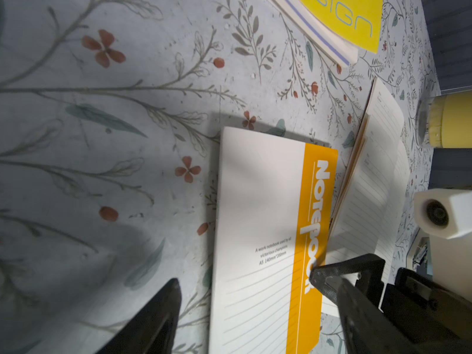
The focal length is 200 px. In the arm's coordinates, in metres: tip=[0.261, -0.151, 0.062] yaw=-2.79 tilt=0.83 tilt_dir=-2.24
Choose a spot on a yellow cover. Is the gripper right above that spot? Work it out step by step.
Yellow cover: at (351, 17)
Spot straight below the gripper: (211, 256)
Gap right in the picture ≈ 0.114 m
Gap up in the picture ≈ 0.169 m
Picture right, in the arm's axes = (cos(yaw), sin(yaw)) = (cos(-2.79), sin(-2.79)) = (-0.939, -0.344)
Picture up, in the arm's axes = (-sin(yaw), cos(yaw)) = (0.344, -0.939)
Move = gap right × picture right + gap up × picture up = 0.114 × (-0.939, -0.344) + 0.169 × (0.344, -0.939) = (-0.049, -0.198) m
New position = tip + move = (0.261, -0.151) + (-0.049, -0.198) = (0.212, -0.349) m
Distance to move = √((-0.049)² + (-0.198)²) = 0.204 m
Lined up (within 0.02 m)? 0.204 ≥ 0.02, so no
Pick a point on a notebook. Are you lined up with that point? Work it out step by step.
Notebook: at (277, 173)
Spot straight below the gripper: (211, 256)
Gap right in the picture ≈ 0.053 m
Gap up in the picture ≈ 0.048 m
Picture right, in the arm's axes = (cos(yaw), sin(yaw)) = (cos(-2.79), sin(-2.79)) = (-0.939, -0.344)
Picture up, in the arm's axes = (-sin(yaw), cos(yaw)) = (0.344, -0.939)
Move = gap right × picture right + gap up × picture up = 0.053 × (-0.939, -0.344) + 0.048 × (0.344, -0.939) = (-0.033, -0.063) m
New position = tip + move = (0.261, -0.151) + (-0.033, -0.063) = (0.228, -0.214) m
Distance to move = √((-0.033)² + (-0.063)²) = 0.071 m
Lined up (within 0.02 m)? 0.071 ≥ 0.02, so no
